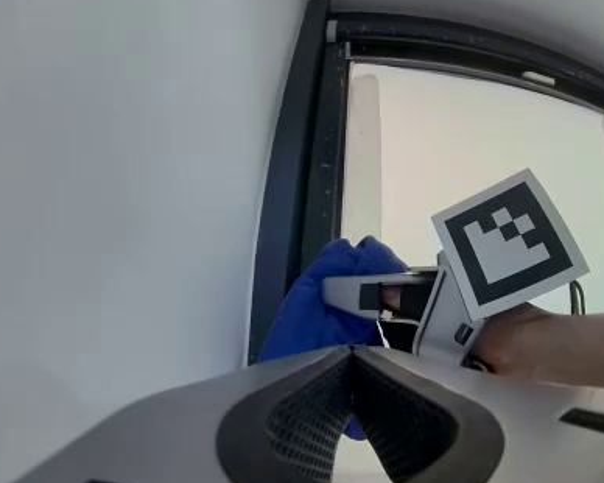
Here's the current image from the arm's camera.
Depth reading at the cloth located at [324, 299]?
=> Somewhere near 19.8 cm.
Depth reading at pixel [556, 304]?
=> Somewhere near 25.2 cm.
Depth reading at pixel [293, 295]?
=> Somewhere near 20.7 cm.
Depth reading at pixel [305, 293]?
=> Somewhere near 20.4 cm.
